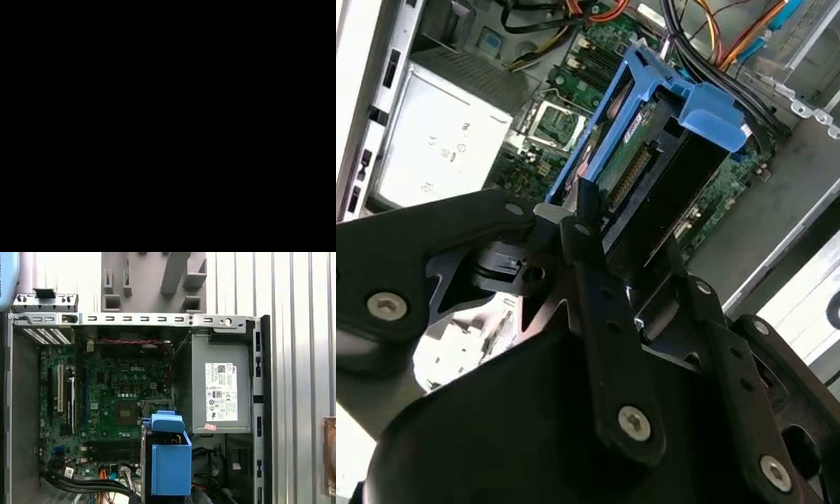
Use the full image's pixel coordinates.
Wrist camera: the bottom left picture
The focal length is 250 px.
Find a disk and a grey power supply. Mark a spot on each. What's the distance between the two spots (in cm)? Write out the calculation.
Disk: at (171, 460), depth ≈ 12.4 cm
Grey power supply: at (222, 390), depth ≈ 33.3 cm
Gap across the image ≈ 10.1 cm
Depth gap = 33.3 - 12.4 = 20.9 cm
Total distance = sqrt(gap across the image^2 + depth gap^2) = sqrt(10.1^2 + 20.9^2) = 23.2 cm
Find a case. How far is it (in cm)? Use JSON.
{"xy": [134, 318], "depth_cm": 31.4}
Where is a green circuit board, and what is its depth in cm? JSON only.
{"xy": [116, 397], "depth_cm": 46.7}
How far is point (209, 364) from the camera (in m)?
0.333
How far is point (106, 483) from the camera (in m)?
0.402
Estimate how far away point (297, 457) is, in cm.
49.7
